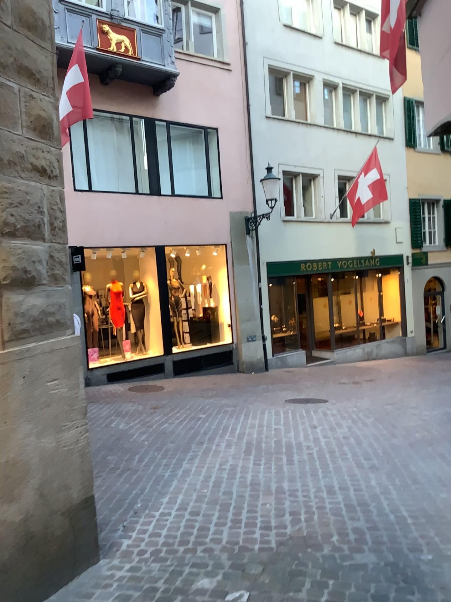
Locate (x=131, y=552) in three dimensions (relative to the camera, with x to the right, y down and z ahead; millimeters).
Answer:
(-581, 1613, 3141)

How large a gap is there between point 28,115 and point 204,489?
120 inches

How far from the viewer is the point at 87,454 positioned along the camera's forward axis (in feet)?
10.0

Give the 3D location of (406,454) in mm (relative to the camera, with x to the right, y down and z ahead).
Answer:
(1733, 1517, 4785)

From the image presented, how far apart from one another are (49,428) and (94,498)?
5.19 feet

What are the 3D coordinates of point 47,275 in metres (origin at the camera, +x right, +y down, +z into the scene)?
(-0.98, -0.11, 2.76)

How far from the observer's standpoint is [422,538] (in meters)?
3.20

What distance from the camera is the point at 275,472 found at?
4.41 metres

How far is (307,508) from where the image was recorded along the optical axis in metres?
3.67

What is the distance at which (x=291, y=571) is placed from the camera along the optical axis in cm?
281

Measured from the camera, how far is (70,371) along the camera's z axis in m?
2.89

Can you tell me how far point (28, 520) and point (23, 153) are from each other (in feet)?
6.17

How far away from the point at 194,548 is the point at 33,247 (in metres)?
2.08

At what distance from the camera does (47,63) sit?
285cm

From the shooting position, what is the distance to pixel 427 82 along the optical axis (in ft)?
11.7

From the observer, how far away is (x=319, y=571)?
2797mm
